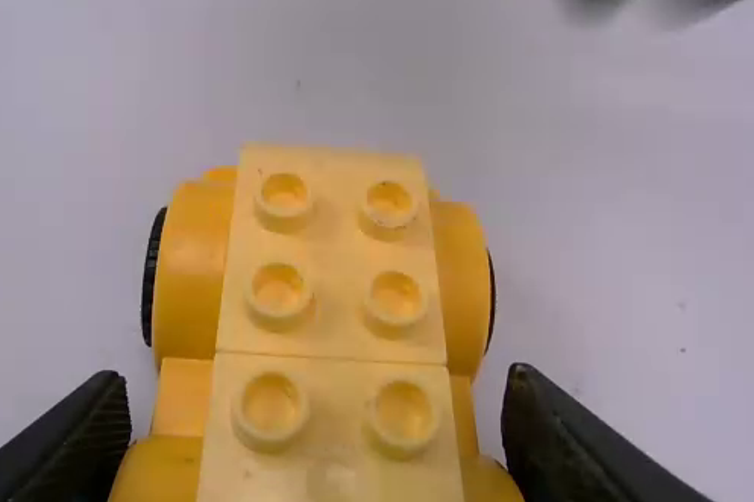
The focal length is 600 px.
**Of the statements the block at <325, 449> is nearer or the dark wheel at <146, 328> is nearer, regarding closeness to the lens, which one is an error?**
The dark wheel is nearer.

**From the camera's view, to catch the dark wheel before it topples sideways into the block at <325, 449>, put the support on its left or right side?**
Right.

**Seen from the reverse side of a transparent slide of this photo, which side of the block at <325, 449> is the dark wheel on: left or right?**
Right.

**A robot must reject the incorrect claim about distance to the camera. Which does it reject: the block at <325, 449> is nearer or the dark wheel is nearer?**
The dark wheel is nearer.

